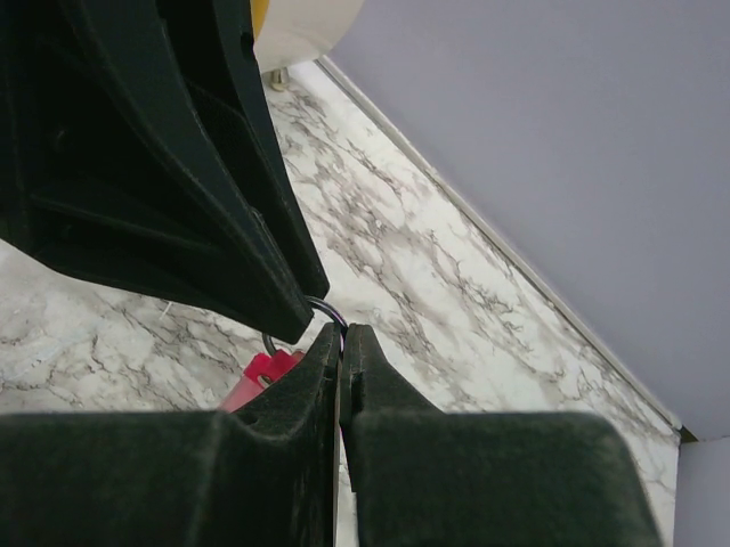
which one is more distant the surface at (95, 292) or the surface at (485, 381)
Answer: The surface at (485, 381).
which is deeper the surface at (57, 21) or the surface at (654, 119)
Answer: The surface at (654, 119).
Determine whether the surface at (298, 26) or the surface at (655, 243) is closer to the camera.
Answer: The surface at (298, 26).
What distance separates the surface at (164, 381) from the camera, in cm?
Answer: 33.3 cm.
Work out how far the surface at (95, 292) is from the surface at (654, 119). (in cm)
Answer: 58.4 cm.
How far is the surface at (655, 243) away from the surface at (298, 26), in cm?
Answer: 49.3 cm.
